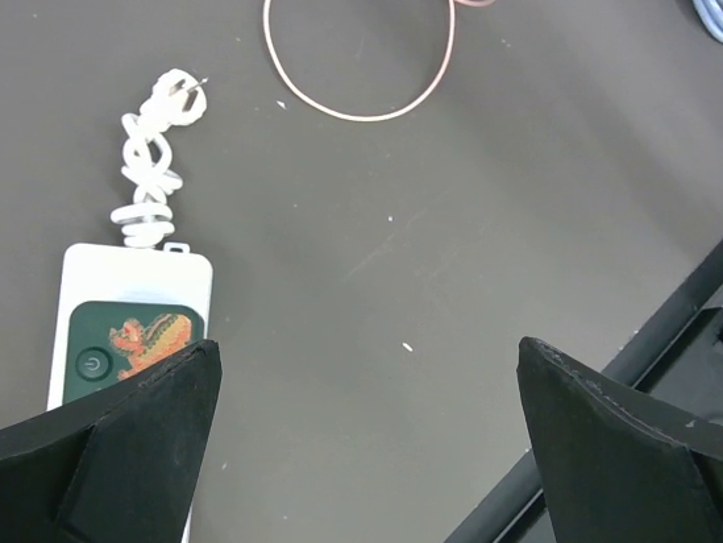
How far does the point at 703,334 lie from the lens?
41.2cm

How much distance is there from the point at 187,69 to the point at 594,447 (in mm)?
334

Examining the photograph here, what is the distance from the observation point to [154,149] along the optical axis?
0.328 meters

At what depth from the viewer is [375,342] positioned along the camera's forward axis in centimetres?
35.0

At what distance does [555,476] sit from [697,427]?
4.2cm

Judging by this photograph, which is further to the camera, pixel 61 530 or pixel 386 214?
pixel 386 214

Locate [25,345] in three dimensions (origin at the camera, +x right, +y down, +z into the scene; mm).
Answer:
(-198, 44, 300)

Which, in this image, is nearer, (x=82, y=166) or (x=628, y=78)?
(x=82, y=166)

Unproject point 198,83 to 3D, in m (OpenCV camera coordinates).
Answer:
(-0.107, -0.122, 0.338)

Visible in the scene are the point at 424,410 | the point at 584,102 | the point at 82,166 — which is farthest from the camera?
the point at 584,102

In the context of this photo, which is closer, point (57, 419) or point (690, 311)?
point (57, 419)

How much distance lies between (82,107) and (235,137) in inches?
3.69

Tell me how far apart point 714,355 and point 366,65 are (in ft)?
1.173

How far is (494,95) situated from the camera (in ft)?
1.280

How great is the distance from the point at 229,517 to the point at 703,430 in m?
0.302

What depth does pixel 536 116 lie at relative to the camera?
39.7 cm

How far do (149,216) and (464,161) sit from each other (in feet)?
0.720

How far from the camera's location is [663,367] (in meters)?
0.406

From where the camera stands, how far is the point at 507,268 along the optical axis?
1.244ft

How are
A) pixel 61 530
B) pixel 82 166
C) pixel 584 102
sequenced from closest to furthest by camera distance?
1. pixel 61 530
2. pixel 82 166
3. pixel 584 102

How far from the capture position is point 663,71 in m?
0.431

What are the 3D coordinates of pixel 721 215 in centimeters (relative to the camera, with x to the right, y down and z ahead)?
(30.5, -4.7, 43.2)

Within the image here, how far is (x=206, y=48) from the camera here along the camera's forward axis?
34.3 cm
